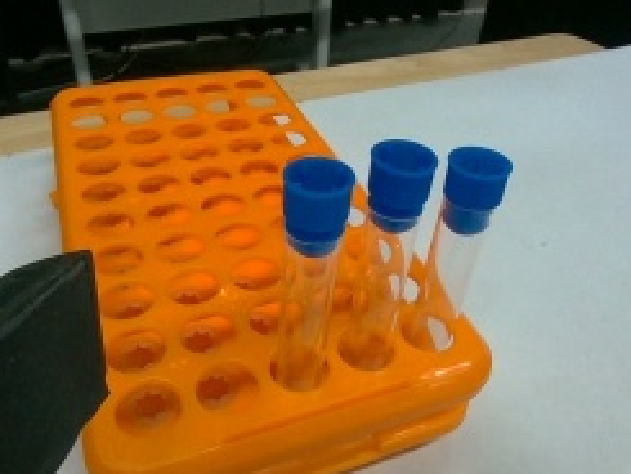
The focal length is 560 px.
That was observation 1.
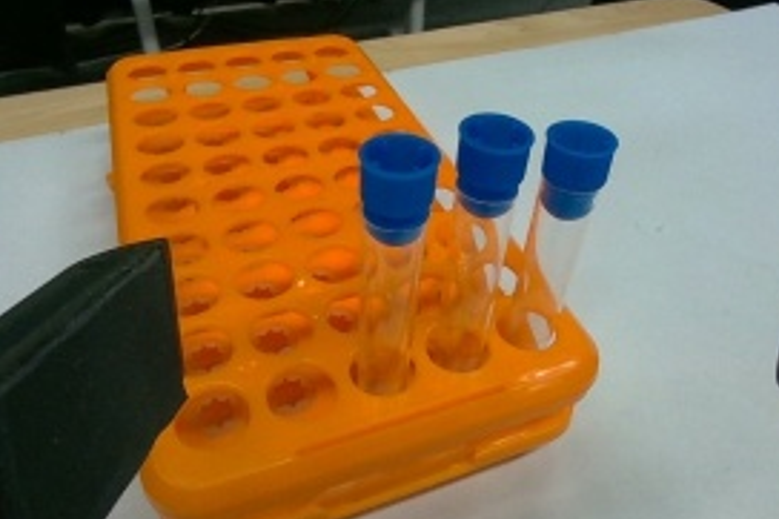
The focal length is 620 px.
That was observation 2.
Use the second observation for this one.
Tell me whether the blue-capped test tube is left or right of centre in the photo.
right

